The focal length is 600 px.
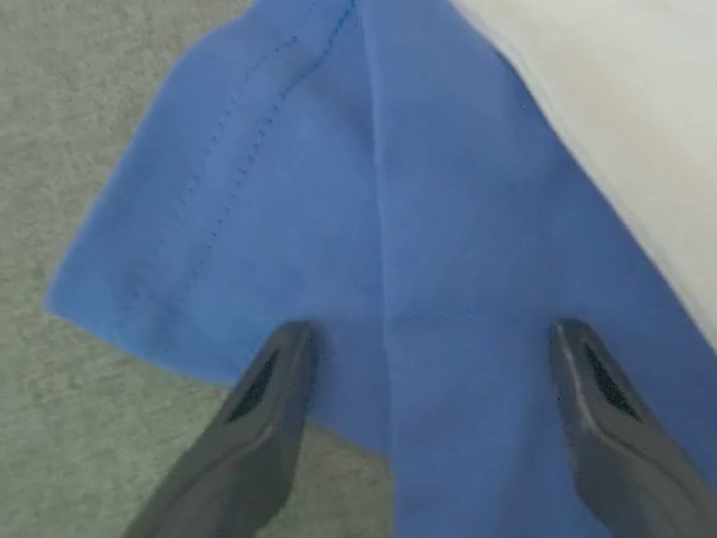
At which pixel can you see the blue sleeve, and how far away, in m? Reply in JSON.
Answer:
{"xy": [313, 145], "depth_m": 0.120}

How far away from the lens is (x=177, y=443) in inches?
4.35

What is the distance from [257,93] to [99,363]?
59mm

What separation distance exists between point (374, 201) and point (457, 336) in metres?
0.030

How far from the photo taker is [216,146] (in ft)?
0.409

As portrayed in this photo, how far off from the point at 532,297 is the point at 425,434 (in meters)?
0.031

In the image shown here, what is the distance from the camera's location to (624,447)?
73mm

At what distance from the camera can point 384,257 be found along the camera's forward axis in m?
0.108

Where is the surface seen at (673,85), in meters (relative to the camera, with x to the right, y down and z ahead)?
(0.068, -0.040, 0.122)

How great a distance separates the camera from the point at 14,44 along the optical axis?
15.1 centimetres

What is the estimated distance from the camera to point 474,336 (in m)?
0.104

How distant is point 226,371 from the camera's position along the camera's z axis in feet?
0.361

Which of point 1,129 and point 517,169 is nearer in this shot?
point 517,169

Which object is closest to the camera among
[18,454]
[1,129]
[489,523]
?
[489,523]

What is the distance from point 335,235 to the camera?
11.4 cm

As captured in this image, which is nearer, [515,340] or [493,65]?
[515,340]

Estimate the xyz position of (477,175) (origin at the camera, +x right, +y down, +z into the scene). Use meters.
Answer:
(0.022, -0.018, 0.113)

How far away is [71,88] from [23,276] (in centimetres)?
4.5
